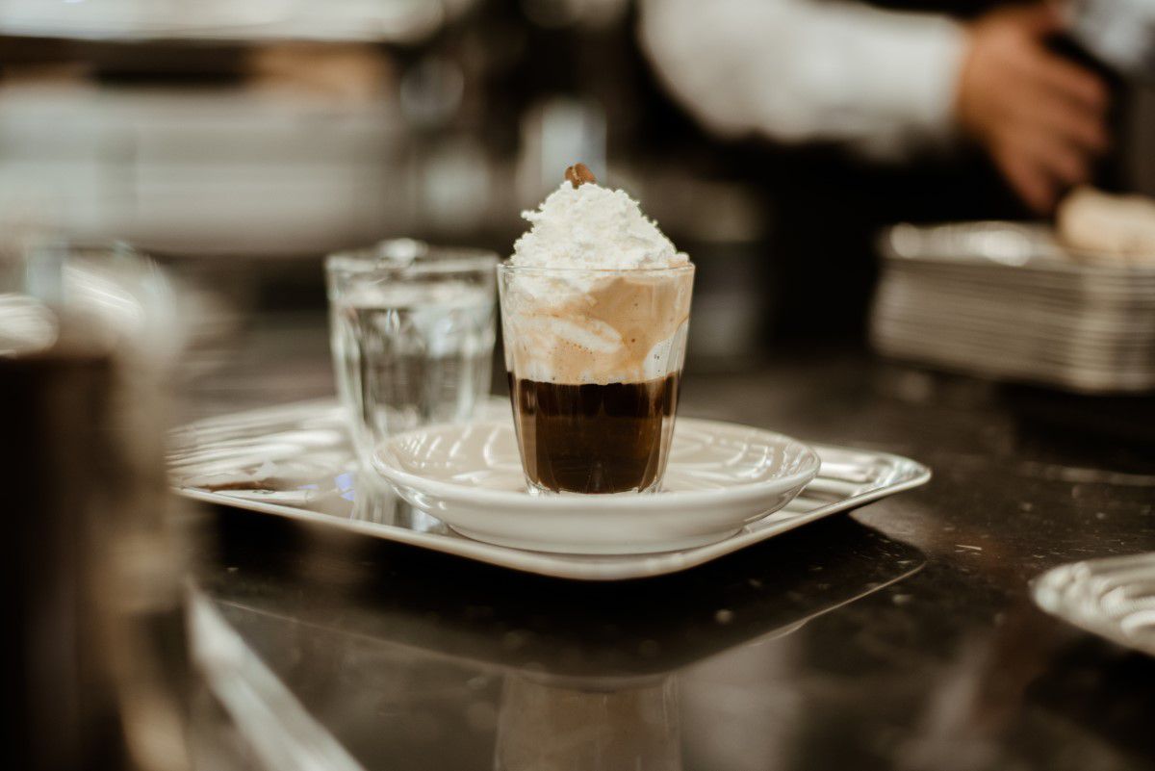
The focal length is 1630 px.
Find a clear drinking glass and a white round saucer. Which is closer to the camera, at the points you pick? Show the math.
Clear drinking glass: at (595, 372), depth ≈ 59.3 cm
White round saucer: at (599, 526), depth ≈ 51.8 cm
Compare the depths: 51.8 < 59.3
Answer: white round saucer
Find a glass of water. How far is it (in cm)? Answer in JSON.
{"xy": [410, 336], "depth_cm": 71.5}
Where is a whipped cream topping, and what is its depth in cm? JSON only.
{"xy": [594, 294], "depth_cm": 58.3}
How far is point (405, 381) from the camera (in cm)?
71.3
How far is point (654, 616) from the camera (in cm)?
50.8
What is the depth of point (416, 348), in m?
0.715
